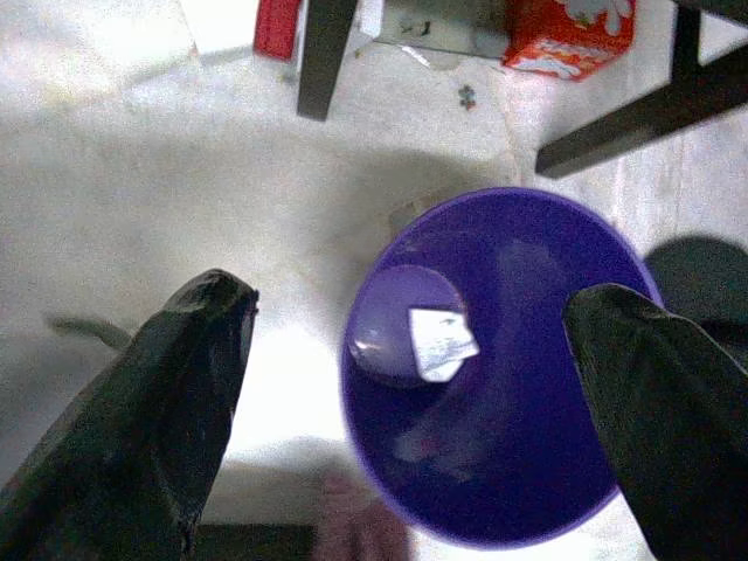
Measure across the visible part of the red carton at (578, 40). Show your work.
Actual size ≈ 13.9 cm
Endpoints: (510, 40), (634, 40)
Size in pixels = 634 − 510 = 124 px
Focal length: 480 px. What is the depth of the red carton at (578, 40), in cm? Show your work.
Depth = focal length × actual size / size in pixels = 480 × 13.9 / 124 = 53.8 cm
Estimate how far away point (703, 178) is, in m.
0.693
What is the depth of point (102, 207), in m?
0.558
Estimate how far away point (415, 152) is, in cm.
61.6
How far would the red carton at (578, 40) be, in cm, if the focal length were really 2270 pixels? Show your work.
Depth = focal length × actual size / size in pixels = 2270 × 13.9 / 124 = 254.5 cm
